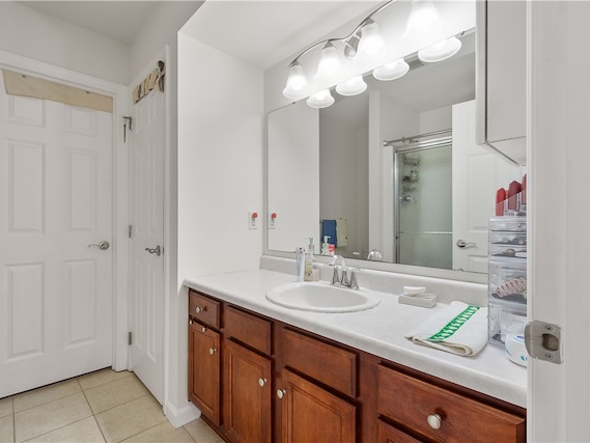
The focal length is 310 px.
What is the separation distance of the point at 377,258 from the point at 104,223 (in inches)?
77.0

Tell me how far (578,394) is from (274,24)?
1.84 metres

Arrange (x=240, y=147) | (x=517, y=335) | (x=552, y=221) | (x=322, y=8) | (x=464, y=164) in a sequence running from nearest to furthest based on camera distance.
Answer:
(x=552, y=221), (x=517, y=335), (x=464, y=164), (x=322, y=8), (x=240, y=147)

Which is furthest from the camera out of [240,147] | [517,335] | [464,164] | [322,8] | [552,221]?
[240,147]

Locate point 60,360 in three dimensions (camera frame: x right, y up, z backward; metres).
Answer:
(-1.60, -0.95, -2.09)

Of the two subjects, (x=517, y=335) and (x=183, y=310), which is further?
(x=183, y=310)

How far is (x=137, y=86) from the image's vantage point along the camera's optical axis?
2.16 metres

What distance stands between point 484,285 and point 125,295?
90.6 inches

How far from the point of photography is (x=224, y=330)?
1446 mm

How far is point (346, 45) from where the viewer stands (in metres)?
1.58

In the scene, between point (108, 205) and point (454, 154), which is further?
point (108, 205)

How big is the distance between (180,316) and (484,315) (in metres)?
1.45

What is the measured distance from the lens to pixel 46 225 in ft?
6.66

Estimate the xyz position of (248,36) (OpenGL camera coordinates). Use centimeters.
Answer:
(-26, 103, -174)

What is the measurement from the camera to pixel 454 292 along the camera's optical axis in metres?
1.21

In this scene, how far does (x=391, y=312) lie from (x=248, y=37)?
162 centimetres

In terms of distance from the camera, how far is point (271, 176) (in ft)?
6.75

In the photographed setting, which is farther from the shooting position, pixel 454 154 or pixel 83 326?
pixel 83 326

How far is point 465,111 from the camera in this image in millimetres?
1252

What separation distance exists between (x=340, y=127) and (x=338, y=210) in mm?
458

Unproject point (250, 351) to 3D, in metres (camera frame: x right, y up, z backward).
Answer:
(-0.19, -0.54, -1.29)

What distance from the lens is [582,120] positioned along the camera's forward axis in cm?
43

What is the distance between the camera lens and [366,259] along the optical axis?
1.57m
